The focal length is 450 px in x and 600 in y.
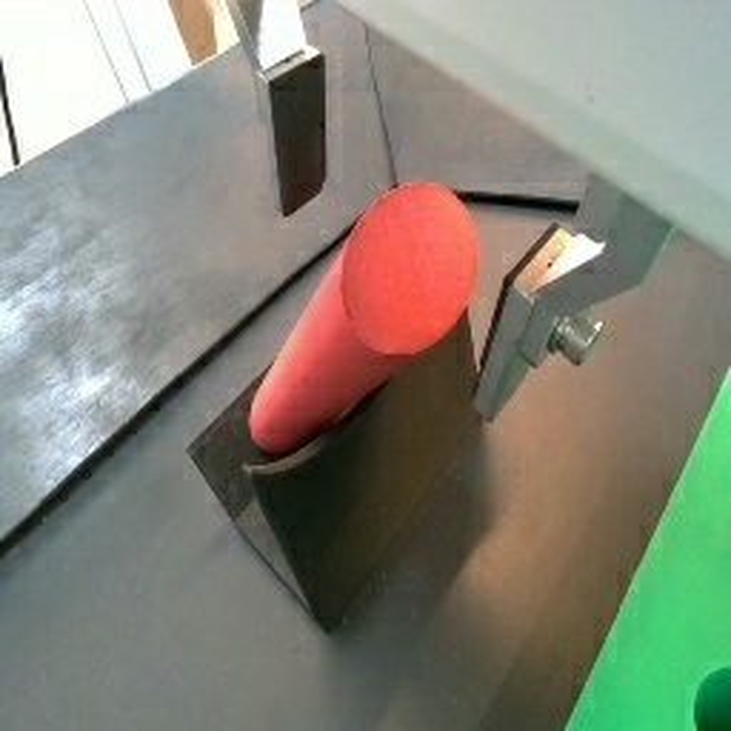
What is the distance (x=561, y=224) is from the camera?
1.091 ft

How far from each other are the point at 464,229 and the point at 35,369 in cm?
33.5

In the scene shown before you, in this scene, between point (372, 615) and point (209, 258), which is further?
point (209, 258)

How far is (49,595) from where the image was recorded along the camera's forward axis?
259mm

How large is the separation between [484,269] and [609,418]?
14.0cm

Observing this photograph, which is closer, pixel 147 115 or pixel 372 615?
pixel 372 615

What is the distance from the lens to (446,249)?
0.14 m

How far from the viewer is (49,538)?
0.29m

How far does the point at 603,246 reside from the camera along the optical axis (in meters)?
0.09

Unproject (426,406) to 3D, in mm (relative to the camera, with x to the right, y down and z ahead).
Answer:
(32, 13, 207)

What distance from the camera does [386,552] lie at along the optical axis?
0.20 meters

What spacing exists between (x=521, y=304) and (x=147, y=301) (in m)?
0.34

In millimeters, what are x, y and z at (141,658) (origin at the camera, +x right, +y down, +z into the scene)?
(-103, 104, 212)

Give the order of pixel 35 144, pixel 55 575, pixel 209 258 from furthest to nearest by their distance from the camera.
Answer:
pixel 35 144 > pixel 209 258 > pixel 55 575

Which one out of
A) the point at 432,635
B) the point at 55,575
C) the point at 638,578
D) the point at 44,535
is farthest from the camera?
the point at 44,535

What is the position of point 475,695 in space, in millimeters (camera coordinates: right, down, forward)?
(42, 87, 157)

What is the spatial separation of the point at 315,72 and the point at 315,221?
0.953ft

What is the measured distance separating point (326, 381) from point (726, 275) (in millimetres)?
239

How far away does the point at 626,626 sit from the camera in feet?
0.36

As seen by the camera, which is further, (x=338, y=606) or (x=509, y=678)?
(x=338, y=606)

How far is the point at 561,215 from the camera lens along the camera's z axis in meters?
0.34

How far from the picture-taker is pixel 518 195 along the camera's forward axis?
1.209 feet

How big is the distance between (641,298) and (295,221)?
29.3 centimetres
